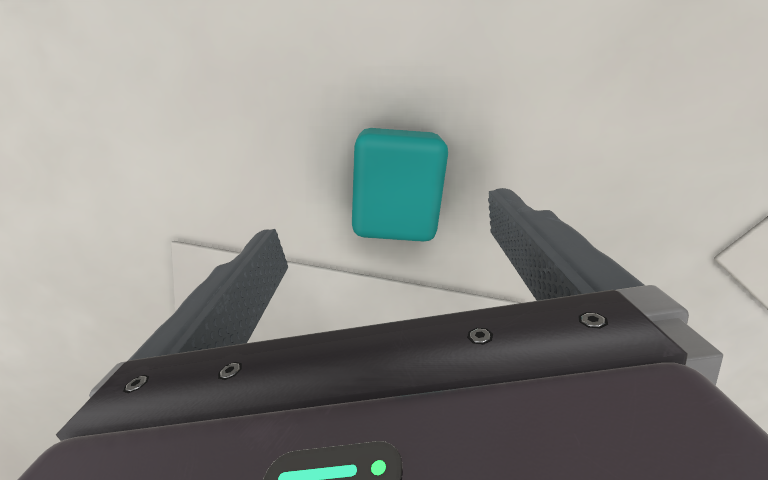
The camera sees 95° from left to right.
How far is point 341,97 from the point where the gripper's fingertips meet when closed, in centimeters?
9.8

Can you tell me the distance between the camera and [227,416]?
62mm

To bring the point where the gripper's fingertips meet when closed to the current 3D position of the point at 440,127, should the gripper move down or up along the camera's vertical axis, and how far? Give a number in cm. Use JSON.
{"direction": "up", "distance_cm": 6.9}

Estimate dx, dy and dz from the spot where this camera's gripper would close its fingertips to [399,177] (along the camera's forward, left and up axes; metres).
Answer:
(0.018, -0.009, 0.031)

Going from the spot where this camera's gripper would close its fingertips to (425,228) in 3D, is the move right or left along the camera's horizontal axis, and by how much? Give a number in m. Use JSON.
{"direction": "right", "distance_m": 0.026}

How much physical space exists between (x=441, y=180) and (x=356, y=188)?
5.0 centimetres

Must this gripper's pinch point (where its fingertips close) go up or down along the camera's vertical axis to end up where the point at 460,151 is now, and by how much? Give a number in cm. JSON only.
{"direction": "up", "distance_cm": 5.5}

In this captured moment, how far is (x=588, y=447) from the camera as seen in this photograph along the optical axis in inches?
1.74

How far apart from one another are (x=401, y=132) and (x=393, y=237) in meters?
0.064

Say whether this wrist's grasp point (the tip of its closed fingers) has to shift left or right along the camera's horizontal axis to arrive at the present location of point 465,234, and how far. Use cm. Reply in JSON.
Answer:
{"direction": "right", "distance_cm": 6.1}

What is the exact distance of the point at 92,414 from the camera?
0.068 meters

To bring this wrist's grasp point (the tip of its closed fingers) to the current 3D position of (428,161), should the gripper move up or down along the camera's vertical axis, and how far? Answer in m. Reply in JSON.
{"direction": "up", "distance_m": 0.040}

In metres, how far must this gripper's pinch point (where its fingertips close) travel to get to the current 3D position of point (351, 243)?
0.084

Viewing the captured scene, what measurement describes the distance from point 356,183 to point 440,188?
0.050m

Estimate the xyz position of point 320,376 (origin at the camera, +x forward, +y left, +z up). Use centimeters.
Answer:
(6.5, 1.2, -2.5)

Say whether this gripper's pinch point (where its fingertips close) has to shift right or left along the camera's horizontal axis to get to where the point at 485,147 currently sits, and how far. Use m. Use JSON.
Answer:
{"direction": "right", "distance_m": 0.068}

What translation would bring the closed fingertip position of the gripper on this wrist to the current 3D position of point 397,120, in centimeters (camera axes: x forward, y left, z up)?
(4.3, -0.9, 7.3)

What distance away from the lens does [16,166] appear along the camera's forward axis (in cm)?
24.5

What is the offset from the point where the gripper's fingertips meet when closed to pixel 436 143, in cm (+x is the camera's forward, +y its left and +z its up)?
(1.3, -3.0, 5.0)

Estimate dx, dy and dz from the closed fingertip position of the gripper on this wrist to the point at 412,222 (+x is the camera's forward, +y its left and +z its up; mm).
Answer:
(30, -18, 6)
